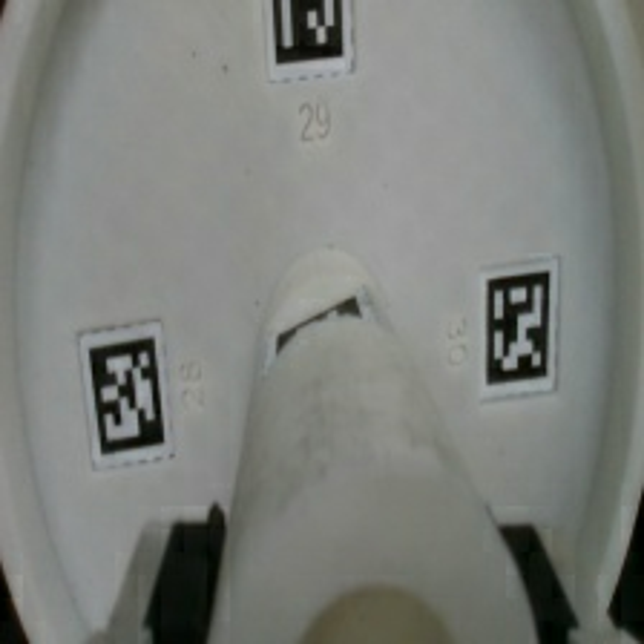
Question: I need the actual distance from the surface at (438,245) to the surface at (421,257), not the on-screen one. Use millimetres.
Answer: 6 mm

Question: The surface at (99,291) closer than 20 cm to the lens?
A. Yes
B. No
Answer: A.

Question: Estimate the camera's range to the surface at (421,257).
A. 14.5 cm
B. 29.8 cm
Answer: A.

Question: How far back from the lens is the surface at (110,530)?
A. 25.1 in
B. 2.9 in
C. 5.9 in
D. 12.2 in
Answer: C.

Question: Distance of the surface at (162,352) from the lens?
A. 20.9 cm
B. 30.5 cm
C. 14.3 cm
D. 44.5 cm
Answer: C.

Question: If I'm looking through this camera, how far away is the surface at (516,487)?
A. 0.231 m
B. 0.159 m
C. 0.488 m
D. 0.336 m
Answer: B.

